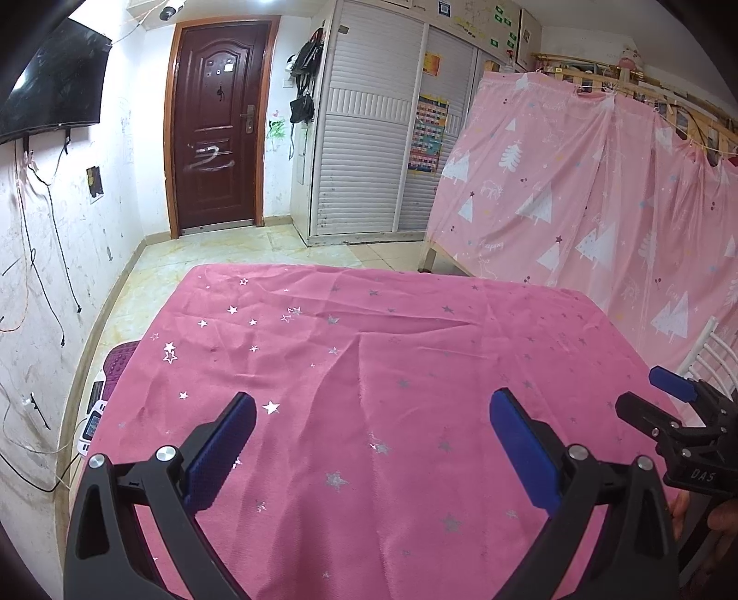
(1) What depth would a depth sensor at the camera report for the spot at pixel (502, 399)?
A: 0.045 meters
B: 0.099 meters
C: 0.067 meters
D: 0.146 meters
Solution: B
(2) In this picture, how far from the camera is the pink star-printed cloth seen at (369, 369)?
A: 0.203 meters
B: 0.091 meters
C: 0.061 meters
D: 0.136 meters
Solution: A
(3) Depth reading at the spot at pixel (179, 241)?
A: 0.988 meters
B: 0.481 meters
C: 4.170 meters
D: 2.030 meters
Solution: D
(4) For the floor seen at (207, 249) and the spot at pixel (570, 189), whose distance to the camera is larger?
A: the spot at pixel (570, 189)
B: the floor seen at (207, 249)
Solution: B
